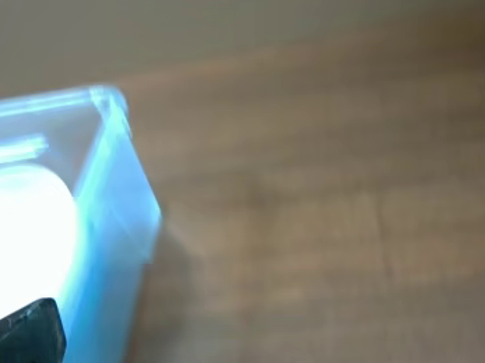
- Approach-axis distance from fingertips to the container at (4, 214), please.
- About 27.2 centimeters
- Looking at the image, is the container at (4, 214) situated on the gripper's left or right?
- Left
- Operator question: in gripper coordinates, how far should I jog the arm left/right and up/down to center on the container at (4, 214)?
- Left by 25.9 centimeters, down by 14.4 centimeters
